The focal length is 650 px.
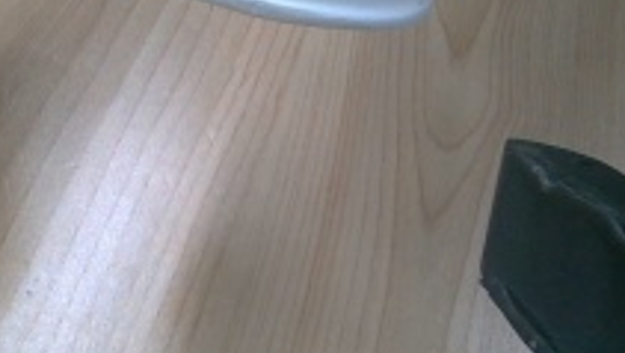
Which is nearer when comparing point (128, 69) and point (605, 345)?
point (605, 345)

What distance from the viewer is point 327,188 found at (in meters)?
0.21

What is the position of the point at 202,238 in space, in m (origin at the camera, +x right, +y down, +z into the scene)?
(-0.033, 0.019, 0.191)

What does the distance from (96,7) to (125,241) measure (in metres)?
0.10

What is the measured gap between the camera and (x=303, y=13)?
0.10 metres

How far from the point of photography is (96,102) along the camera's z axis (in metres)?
0.21

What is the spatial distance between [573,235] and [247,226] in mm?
130

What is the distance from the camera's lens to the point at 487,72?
244 mm

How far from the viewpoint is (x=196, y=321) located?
0.18m

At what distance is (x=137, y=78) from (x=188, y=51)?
0.02 meters

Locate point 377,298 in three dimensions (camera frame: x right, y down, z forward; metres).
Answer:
(0.017, 0.035, 0.190)

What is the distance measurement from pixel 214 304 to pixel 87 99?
3.37 inches

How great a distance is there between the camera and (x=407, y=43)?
0.25 m

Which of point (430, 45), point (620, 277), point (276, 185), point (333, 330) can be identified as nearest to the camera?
point (620, 277)

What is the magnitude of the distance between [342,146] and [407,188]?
0.081ft

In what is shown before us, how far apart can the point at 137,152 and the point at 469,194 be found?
10.6cm

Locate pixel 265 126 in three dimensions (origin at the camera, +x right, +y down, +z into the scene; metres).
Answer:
(-0.017, -0.017, 0.217)

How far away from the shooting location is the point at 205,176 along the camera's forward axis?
0.665ft

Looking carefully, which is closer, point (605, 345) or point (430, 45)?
point (605, 345)

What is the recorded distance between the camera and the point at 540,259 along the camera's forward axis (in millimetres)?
79

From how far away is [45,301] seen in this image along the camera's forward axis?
17.2 centimetres

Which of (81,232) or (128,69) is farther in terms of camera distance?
(128,69)

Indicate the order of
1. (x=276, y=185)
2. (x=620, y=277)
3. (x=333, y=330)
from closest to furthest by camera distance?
1. (x=620, y=277)
2. (x=333, y=330)
3. (x=276, y=185)
